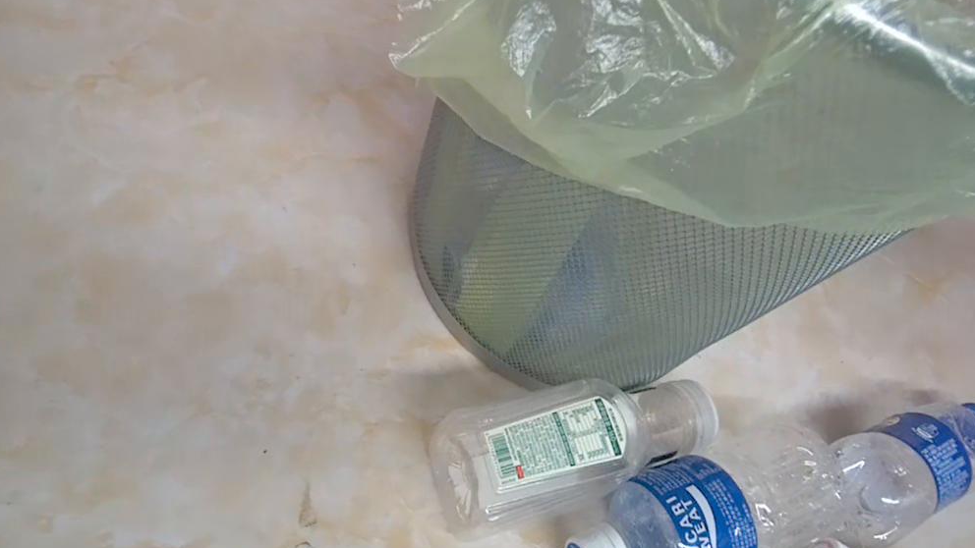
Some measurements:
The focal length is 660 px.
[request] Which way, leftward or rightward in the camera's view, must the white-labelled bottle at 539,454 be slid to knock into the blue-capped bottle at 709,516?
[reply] Rightward.
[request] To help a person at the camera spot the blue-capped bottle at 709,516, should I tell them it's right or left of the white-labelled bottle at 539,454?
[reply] Right.
